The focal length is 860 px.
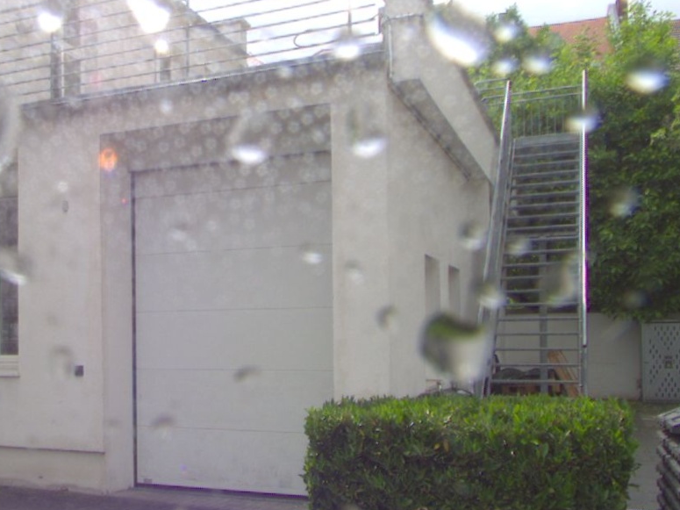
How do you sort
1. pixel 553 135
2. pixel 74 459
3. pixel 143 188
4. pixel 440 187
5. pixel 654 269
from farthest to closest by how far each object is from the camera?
pixel 553 135 → pixel 654 269 → pixel 440 187 → pixel 143 188 → pixel 74 459

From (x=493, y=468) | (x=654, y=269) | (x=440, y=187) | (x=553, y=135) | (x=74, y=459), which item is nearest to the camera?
(x=493, y=468)

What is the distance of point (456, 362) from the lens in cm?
1232

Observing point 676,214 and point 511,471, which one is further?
point 676,214

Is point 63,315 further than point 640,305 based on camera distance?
No

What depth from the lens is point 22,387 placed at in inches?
349

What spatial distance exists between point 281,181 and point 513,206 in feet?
29.1

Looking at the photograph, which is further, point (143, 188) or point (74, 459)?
point (143, 188)

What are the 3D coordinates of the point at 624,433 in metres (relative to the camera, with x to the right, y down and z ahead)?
(1.74, 1.09, 5.91)

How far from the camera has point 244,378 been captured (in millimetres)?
8973

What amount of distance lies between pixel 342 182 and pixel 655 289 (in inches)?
428

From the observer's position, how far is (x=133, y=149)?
936cm

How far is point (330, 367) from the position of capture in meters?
8.75

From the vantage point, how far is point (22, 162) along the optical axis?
29.6 feet

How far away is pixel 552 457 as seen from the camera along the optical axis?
5.62m

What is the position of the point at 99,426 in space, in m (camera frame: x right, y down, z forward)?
(-2.46, 1.70, 8.56)

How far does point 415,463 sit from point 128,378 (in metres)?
4.38

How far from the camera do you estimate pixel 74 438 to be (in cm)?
863

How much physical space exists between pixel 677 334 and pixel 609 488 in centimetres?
1249

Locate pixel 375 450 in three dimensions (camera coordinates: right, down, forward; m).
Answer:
(0.22, 1.25, 5.84)

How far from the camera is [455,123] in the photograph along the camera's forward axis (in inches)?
402

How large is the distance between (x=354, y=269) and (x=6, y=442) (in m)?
4.22

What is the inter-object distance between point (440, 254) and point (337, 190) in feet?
9.21
